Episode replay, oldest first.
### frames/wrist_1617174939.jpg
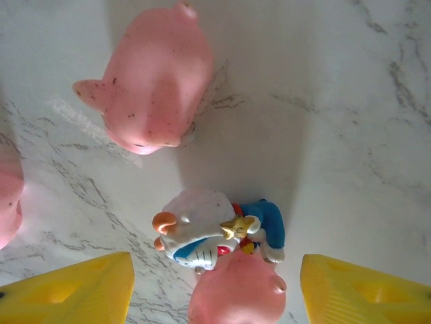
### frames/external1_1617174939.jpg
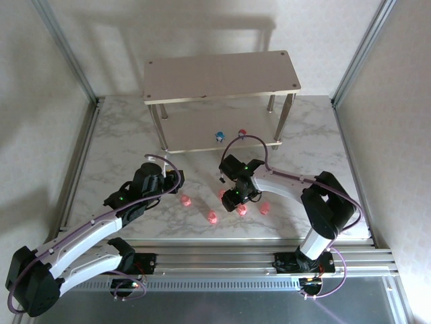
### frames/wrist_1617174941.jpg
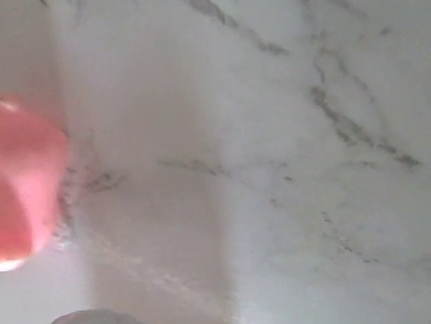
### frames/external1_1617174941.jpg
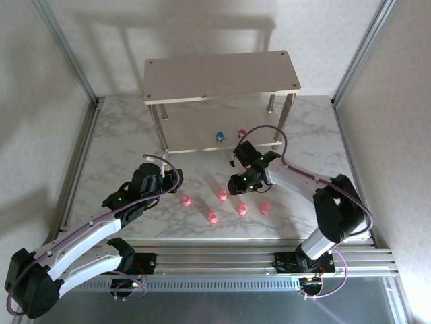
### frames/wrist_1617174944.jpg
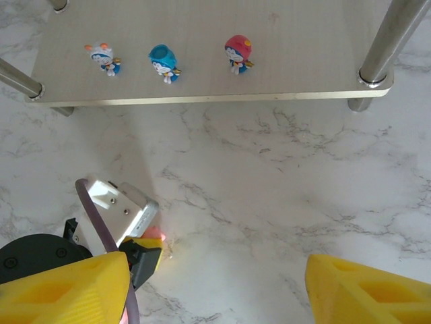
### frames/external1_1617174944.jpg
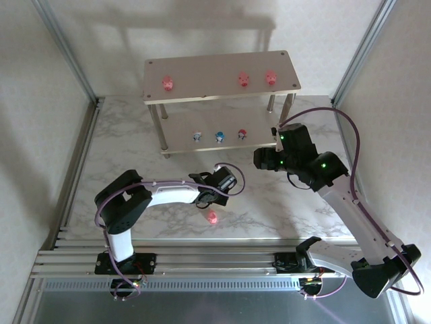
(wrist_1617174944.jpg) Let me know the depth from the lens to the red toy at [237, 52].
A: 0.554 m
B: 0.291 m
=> B
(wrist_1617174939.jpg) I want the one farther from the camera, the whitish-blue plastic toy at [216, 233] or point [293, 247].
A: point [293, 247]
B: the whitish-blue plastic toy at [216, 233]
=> A
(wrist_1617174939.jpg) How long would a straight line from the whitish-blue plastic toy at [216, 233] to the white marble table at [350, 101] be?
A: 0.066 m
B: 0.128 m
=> A
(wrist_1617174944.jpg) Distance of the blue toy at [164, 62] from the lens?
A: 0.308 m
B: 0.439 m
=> A
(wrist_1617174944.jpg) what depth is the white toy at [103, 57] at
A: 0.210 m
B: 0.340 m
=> B
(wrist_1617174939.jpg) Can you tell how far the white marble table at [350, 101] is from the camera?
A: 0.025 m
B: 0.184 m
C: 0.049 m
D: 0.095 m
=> D
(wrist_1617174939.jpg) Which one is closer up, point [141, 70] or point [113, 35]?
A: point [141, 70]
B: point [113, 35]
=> A
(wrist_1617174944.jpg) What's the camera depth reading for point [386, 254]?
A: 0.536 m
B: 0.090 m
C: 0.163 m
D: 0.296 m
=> D
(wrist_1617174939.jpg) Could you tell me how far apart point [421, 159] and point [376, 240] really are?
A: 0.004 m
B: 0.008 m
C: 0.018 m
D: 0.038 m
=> D
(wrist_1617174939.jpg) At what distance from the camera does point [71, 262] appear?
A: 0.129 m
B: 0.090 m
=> A
